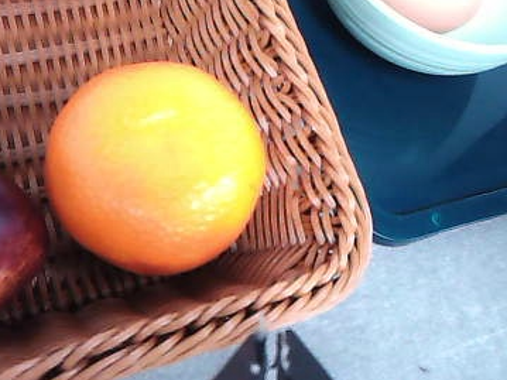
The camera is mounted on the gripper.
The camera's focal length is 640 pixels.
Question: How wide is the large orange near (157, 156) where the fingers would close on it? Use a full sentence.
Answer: To grasp the large orange near (157, 156), the gripper must open about 73 mm.

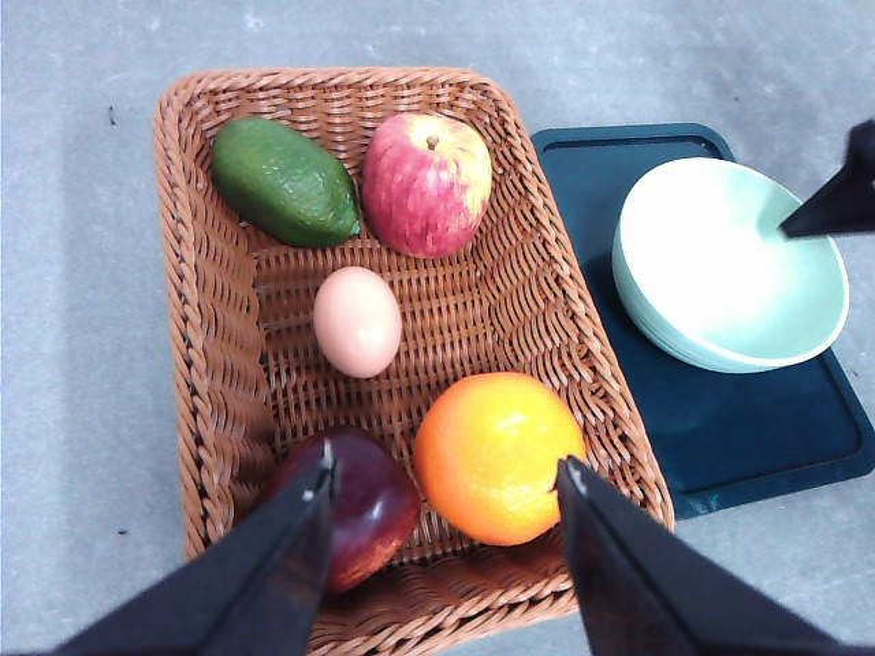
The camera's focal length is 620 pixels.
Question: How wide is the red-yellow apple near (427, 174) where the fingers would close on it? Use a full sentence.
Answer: To grasp the red-yellow apple near (427, 174), the gripper must open about 66 mm.

